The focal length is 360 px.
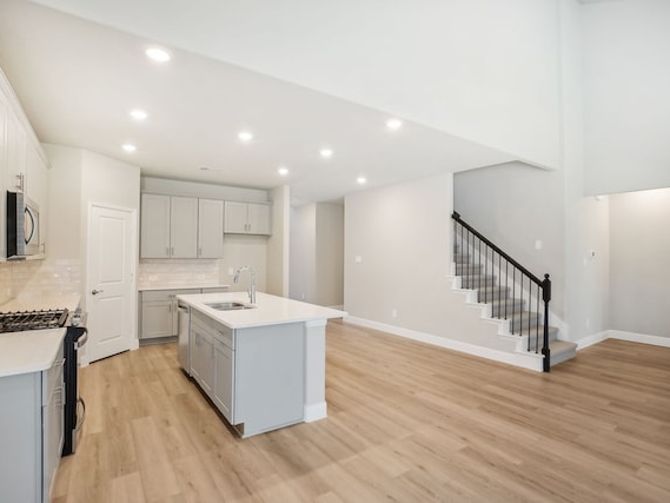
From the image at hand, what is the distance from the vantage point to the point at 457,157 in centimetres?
444

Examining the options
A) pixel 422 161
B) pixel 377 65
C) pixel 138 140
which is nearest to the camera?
pixel 377 65

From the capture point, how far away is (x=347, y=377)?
3.98 m

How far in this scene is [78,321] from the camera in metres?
2.62

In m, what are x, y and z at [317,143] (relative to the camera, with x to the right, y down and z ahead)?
(-0.19, -1.17, 3.91)

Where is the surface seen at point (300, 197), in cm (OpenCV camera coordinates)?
(-69, -110, 738)

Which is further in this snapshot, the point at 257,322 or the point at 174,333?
the point at 174,333

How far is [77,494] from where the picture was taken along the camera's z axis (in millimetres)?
2064

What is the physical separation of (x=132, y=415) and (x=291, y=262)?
19.7 feet

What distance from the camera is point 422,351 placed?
5.04 meters

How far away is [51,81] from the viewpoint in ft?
8.44

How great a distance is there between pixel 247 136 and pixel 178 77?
124cm

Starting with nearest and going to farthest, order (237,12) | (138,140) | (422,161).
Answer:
(237,12)
(138,140)
(422,161)

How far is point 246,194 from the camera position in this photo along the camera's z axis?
6.56 m

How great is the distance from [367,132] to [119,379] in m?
3.66

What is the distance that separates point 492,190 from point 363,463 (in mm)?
4716

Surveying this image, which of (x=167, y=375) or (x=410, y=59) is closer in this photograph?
(x=410, y=59)

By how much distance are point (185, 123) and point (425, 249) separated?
12.4ft

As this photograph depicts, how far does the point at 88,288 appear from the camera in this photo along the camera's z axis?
4.36 meters

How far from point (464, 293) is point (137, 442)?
4.14 metres

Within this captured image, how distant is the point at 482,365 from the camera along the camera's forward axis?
443cm

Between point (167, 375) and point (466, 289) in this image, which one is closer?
point (167, 375)

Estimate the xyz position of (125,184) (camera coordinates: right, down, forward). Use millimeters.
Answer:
(-2817, -903, 4882)
